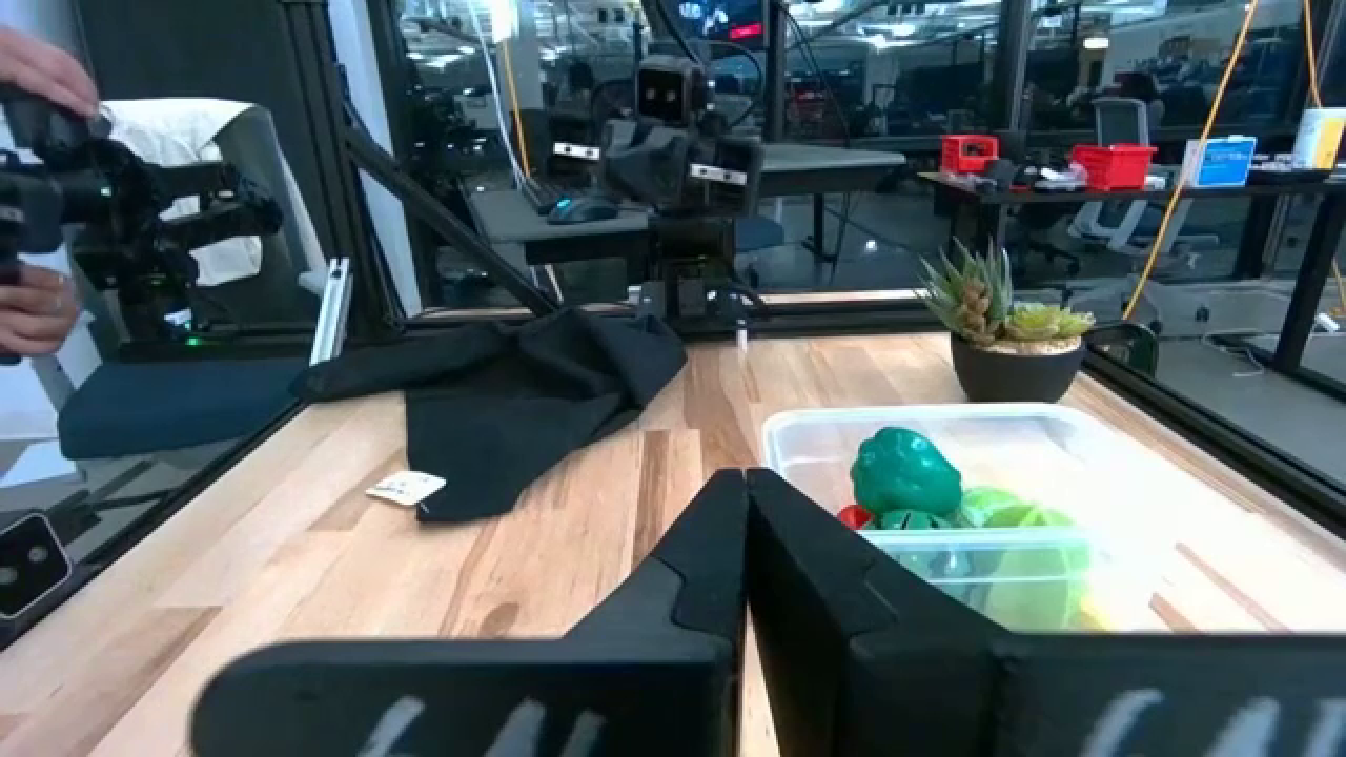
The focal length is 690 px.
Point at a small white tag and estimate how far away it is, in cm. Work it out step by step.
Position in the image: (409, 484)
Endpoints: (371, 488), (438, 488)
Apparent span = 438 − 371 = 67 px
Physical span ≈ 4.8 cm
Distance from the camera = focal length × physical span ÷ apparent span = 690 × 4.8 ÷ 67 = 49.4 cm
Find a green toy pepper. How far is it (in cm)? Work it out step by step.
Position in the image: (905, 476)
Endpoints: (850, 469), (960, 473)
Apparent span = √((960 − 850)² + (473 − 469)²) = 110 px
Physical span ≈ 5.3 cm
Distance from the camera = focal length × physical span ÷ apparent span = 690 × 5.3 ÷ 110 = 33.2 cm
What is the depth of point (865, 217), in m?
3.492
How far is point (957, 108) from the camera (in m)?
3.391
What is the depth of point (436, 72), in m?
3.236
